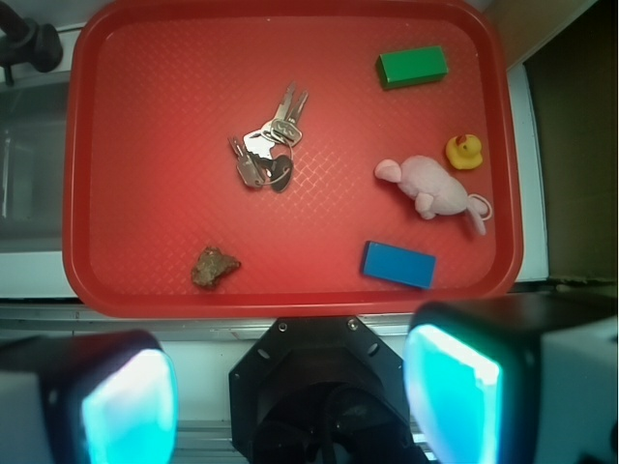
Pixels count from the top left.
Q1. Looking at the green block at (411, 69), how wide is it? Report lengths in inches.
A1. About 1.3 in.

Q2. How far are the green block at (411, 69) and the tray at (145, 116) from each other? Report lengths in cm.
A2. About 25.3 cm.

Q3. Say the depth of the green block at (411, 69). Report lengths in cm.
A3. About 28.9 cm.

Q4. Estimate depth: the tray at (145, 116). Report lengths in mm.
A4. About 294 mm.

